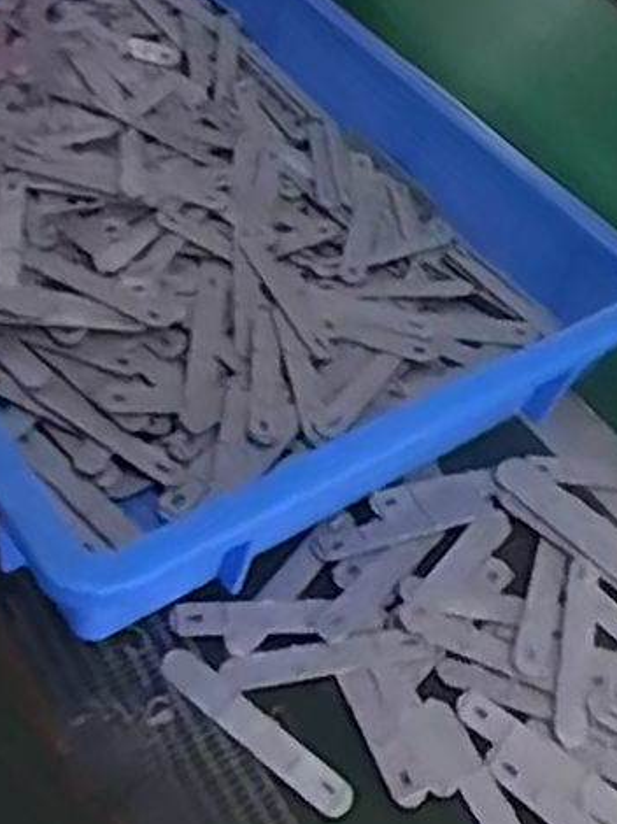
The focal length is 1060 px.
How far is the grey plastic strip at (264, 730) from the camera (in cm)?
43.9
